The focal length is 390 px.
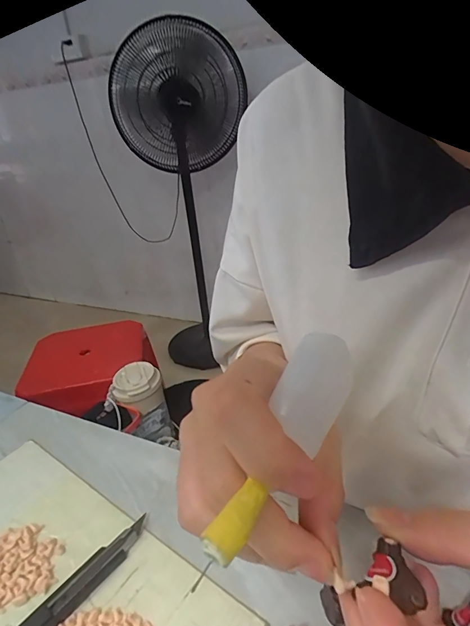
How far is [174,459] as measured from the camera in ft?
1.005

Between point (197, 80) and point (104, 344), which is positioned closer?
point (104, 344)

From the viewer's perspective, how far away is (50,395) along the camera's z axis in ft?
2.906

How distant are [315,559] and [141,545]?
157 millimetres

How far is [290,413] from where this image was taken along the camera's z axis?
14.6cm

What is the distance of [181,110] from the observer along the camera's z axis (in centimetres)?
133.2

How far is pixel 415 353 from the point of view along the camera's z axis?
0.177 metres

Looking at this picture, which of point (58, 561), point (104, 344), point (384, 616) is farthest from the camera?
point (104, 344)

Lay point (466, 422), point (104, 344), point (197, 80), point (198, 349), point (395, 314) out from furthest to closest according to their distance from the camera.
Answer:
point (198, 349), point (197, 80), point (104, 344), point (395, 314), point (466, 422)

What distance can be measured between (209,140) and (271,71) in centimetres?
34.2

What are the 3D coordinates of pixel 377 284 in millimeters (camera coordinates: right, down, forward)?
(69, -14, 189)

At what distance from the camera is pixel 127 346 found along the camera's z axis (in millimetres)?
1072

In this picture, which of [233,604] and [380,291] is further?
[233,604]

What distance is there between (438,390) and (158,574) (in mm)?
191

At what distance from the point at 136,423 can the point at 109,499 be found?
39.7 centimetres

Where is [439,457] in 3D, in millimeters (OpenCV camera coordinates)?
(93, 66, 179)

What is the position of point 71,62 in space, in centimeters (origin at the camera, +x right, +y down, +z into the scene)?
(-80.4, -123.6, 193.1)

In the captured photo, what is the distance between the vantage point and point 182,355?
5.701 ft

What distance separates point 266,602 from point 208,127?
1434 millimetres

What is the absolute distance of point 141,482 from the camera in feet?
0.959

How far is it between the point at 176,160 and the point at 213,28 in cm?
44.6

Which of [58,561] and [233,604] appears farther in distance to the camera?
[58,561]

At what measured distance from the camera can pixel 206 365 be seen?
5.524ft
